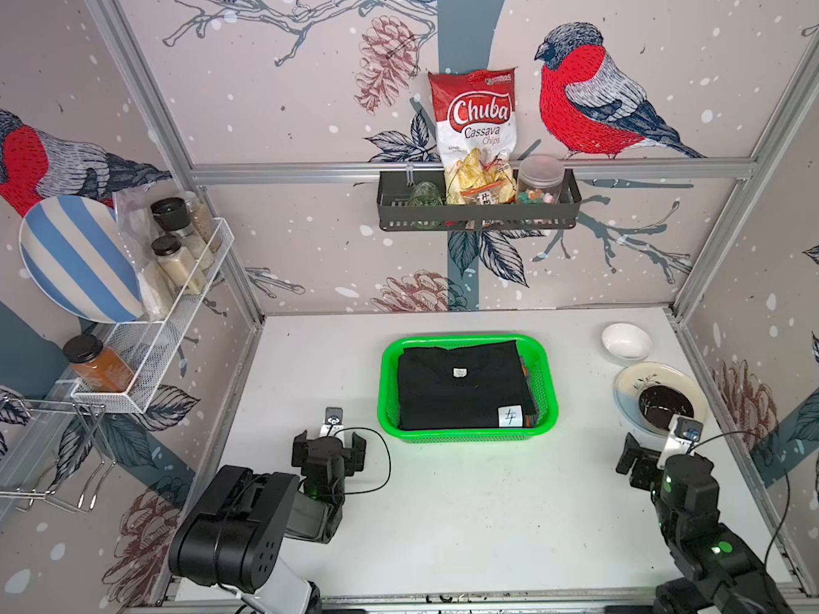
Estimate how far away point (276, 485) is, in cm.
51.5
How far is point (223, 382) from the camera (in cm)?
115.0
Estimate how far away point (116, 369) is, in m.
0.649
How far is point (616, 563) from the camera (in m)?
0.836
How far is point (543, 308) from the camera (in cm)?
126.6
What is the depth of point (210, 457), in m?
1.015
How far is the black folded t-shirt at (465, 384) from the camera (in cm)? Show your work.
Edges: (397, 384), (533, 384)
True span ≈ 31.0 cm
Apparent span = 533 - 397 = 136 px
Focal length ≈ 450 px
Depth = focal length · true span / apparent span = 450 · 31.0 / 136 = 102.6 cm
